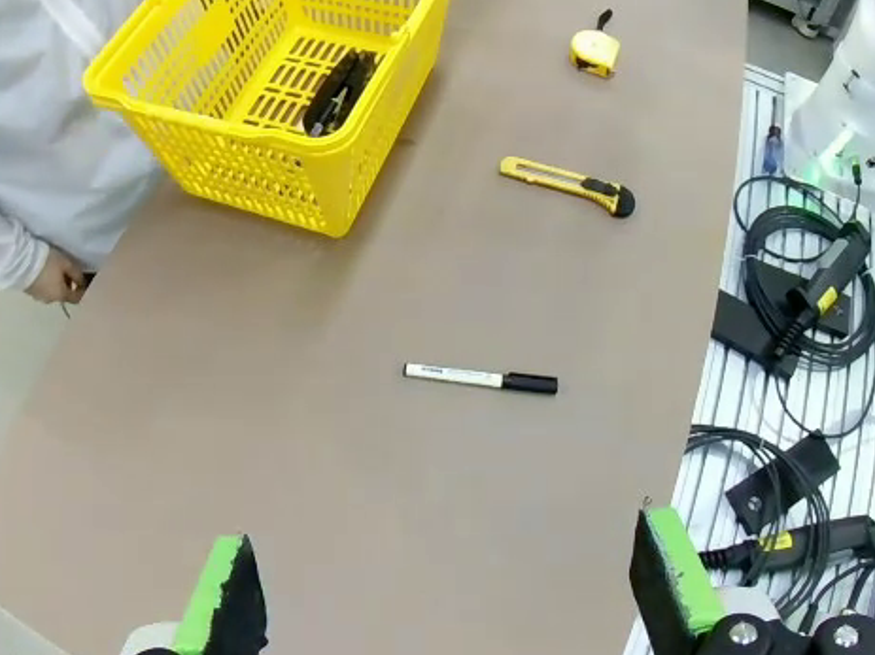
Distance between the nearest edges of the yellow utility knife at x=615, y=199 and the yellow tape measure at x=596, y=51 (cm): 16
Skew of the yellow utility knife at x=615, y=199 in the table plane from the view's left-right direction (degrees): 24
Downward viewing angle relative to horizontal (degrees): 65
